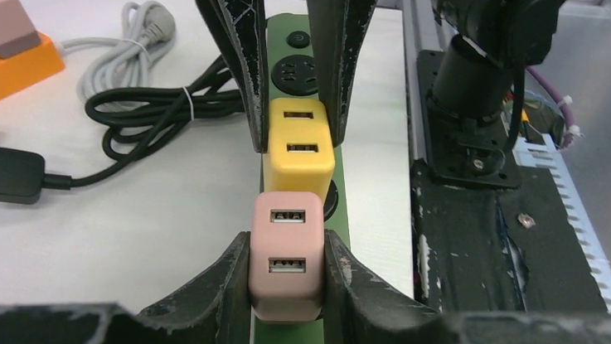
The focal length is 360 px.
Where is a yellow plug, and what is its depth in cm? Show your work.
Position in the image: (298, 159)
Edges: (268, 144), (334, 152)
Span in the image = sqrt((334 - 268)^2 + (152 - 144)^2) = 66 px
Real span: about 2.6 cm
Depth = focal length * real span / span in the image = 360 * 2.6 / 66 = 14.2 cm
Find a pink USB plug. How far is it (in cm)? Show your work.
Position in the image: (286, 256)
Edges: (286, 191), (286, 322)
Span in the image = 322 - 191 = 131 px
Real span: about 4.6 cm
Depth = focal length * real span / span in the image = 360 * 4.6 / 131 = 12.6 cm
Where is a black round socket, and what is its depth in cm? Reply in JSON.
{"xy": [293, 74], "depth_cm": 17.1}
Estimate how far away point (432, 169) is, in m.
0.289
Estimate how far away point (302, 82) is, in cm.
16.9
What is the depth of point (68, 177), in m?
0.266
